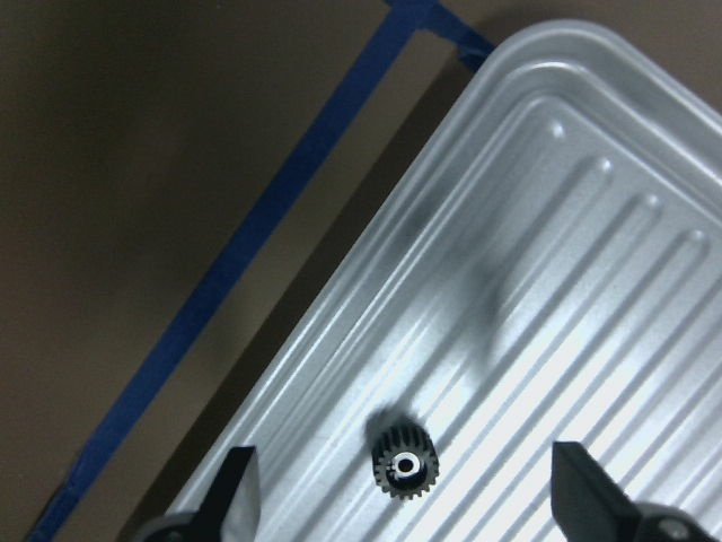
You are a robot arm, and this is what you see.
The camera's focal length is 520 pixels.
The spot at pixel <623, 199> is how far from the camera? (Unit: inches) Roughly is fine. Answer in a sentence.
The photo places the spot at pixel <623, 199> at a depth of 6 inches.

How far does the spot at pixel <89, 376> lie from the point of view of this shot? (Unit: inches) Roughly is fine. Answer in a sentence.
The spot at pixel <89, 376> lies at roughly 7 inches from the camera.

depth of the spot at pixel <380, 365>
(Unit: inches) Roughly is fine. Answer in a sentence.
From the lens, the spot at pixel <380, 365> is about 7 inches away.

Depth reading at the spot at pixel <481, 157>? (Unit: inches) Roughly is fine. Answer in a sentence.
The distance between the lens and the spot at pixel <481, 157> is 6 inches.

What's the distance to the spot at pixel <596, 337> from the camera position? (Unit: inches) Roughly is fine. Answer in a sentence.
The spot at pixel <596, 337> is at a depth of 7 inches.

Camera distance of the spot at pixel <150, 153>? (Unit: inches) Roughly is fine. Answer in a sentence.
The camera sees the spot at pixel <150, 153> at a depth of 7 inches.

